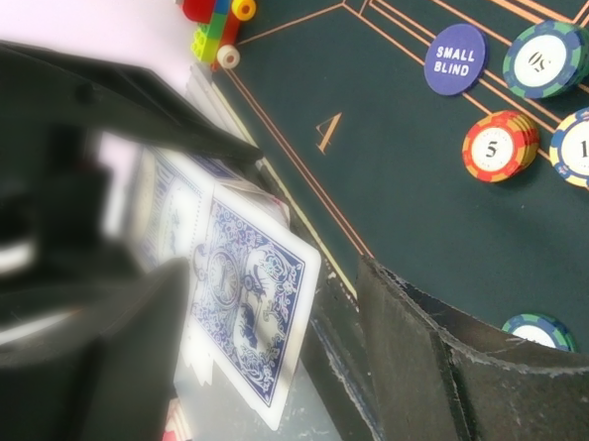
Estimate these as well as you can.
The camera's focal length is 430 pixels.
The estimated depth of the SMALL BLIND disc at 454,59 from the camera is 0.294 m.
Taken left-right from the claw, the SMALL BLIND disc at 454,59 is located 0.127 m to the right.
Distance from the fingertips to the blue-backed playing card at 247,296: 0.008 m.
